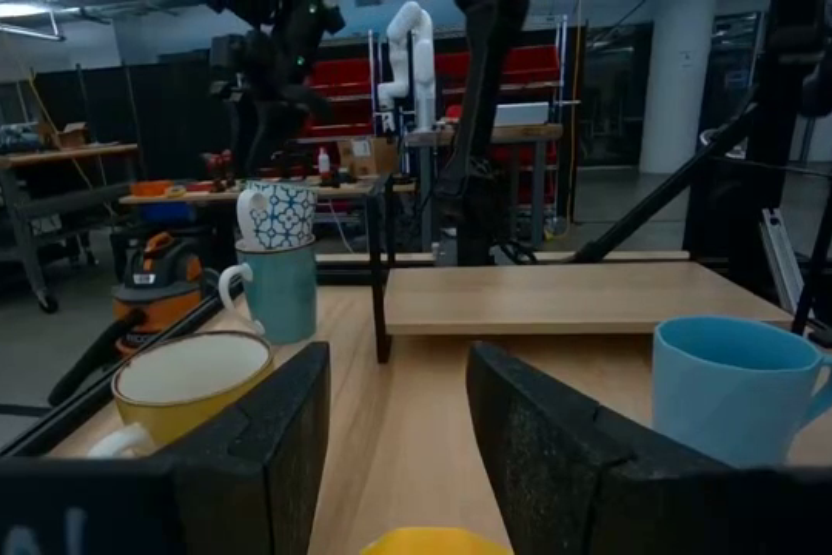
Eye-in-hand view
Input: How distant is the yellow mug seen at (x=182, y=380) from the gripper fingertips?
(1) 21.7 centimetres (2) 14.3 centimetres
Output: (1)
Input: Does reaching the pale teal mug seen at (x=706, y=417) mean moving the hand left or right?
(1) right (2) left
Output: (1)
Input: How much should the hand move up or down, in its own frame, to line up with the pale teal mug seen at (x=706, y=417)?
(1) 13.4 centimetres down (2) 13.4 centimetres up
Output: (1)
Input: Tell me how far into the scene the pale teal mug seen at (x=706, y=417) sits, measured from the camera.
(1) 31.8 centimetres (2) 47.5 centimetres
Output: (1)
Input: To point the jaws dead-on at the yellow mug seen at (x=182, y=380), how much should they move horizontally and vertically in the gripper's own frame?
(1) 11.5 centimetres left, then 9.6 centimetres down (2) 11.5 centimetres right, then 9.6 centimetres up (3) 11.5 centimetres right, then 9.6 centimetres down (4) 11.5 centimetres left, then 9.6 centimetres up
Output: (1)
